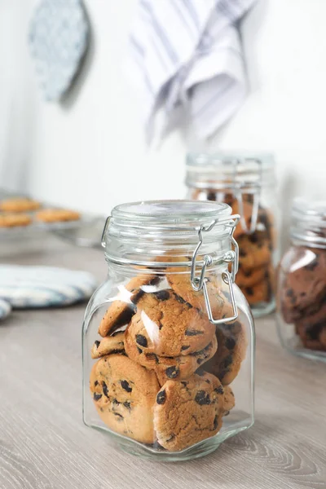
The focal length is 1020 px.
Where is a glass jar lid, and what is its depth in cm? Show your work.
Pixel: (169, 231)
Edges: (102, 236), (235, 225)
Size in pixels = sqrt((235 - 102)^2 + (236 - 225)^2) = 133 px
Actual size: about 9.0 cm
Depth = focal length * actual size / size in pixels = 1020 * 9.0 / 133 = 69.0 cm
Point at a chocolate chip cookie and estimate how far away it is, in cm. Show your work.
Pixel: (125, 396)
Edges: (106, 356), (147, 442)
Size in pixels = sqrt((147 - 106)^2 + (442 - 356)^2) = 95 px
Actual size: about 6.4 cm
Depth = focal length * actual size / size in pixels = 1020 * 6.4 / 95 = 68.7 cm
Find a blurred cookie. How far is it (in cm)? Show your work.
Pixel: (57, 215)
Edges: (36, 215), (80, 215)
Size in pixels = 80 - 36 = 44 px
Actual size: about 6.2 cm
Depth = focal length * actual size / size in pixels = 1020 * 6.2 / 44 = 143.7 cm
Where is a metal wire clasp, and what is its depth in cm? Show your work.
Pixel: (209, 261)
Edges: (213, 323), (220, 219)
Size in pixels = sqrt((220 - 213)^2 + (323 - 219)^2) = 104 px
Actual size: about 7.2 cm
Depth = focal length * actual size / size in pixels = 1020 * 7.2 / 104 = 70.6 cm
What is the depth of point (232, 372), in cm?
69.9
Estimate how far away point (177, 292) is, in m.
0.676
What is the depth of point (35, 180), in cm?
184.8
